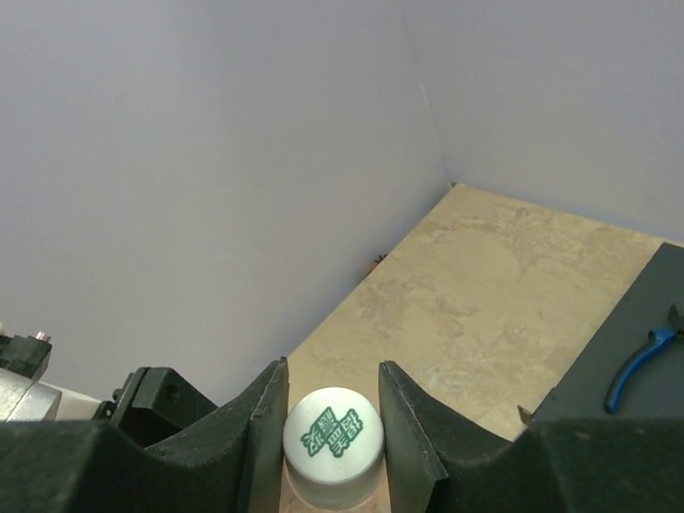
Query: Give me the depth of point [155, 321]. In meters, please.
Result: Its depth is about 0.616 m.
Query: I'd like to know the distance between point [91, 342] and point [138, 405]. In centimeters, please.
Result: I'd say 43.4 cm.
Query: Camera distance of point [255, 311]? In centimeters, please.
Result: 70.9 cm.
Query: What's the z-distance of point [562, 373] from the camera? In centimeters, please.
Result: Somewhere near 55.3 cm.
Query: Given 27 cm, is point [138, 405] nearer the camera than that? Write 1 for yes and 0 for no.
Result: 1
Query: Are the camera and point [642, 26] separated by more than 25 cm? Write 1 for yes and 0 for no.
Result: 1
